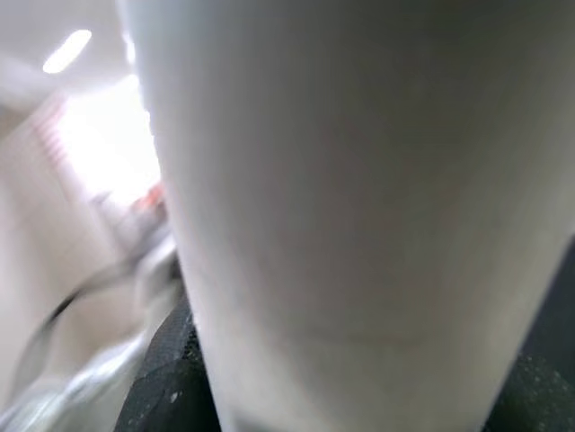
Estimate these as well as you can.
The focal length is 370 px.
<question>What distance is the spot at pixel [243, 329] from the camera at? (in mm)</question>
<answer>~57 mm</answer>
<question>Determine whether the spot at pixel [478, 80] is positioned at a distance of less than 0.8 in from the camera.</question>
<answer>no</answer>
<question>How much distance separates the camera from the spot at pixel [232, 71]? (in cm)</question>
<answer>~4.1 cm</answer>
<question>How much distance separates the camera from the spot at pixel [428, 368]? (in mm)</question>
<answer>~54 mm</answer>
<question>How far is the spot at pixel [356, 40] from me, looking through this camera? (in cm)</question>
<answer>~3.8 cm</answer>
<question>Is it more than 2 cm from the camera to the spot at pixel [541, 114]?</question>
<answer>yes</answer>
